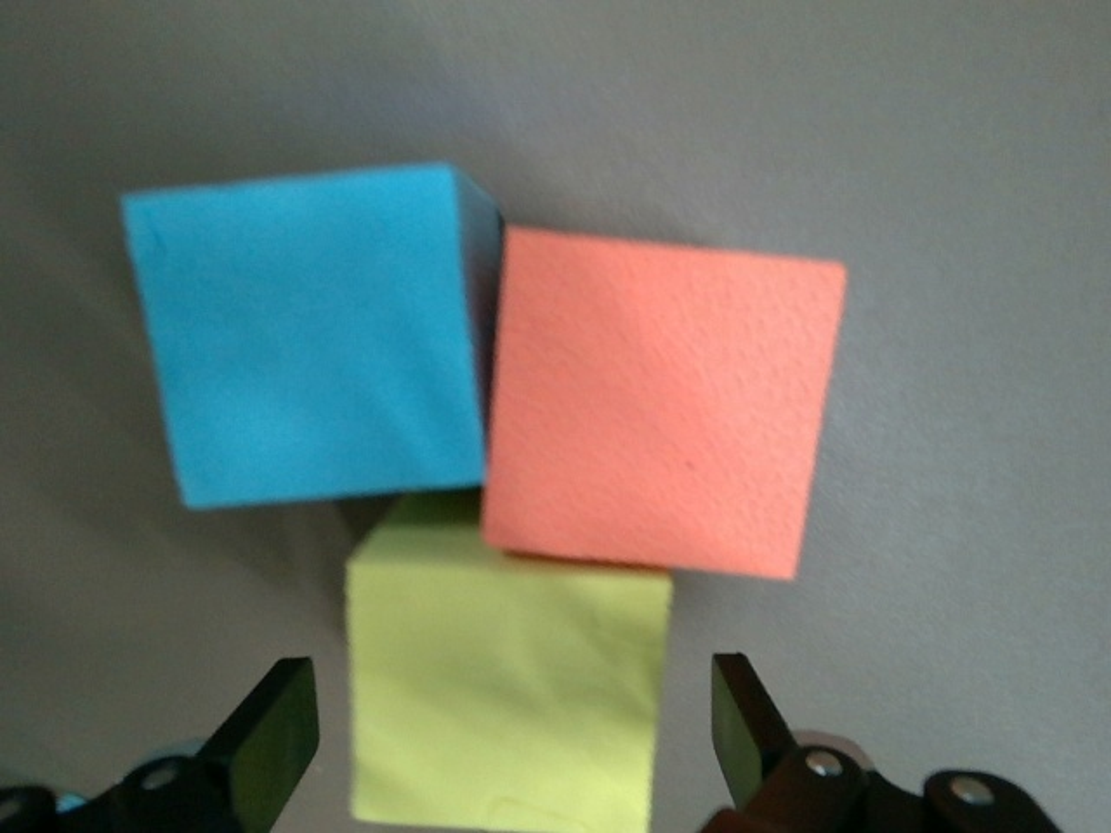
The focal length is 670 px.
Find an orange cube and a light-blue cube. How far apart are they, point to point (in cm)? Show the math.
Orange cube: at (660, 408), depth: about 12.0 cm
Light-blue cube: at (306, 330), depth: about 12.0 cm
Gap across the image: about 6.5 cm
Depth gap = 12.0 - 12.0 = 0.0 cm
Straight-line distance = sqrt(gap across the image^2 + depth gap^2) = sqrt(6.5^2 + 0.0^2) = 6.5 cm
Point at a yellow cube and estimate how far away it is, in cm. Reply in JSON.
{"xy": [509, 686], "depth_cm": 13.6}
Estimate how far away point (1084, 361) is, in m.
0.17
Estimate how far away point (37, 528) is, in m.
0.19
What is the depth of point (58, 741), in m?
0.20
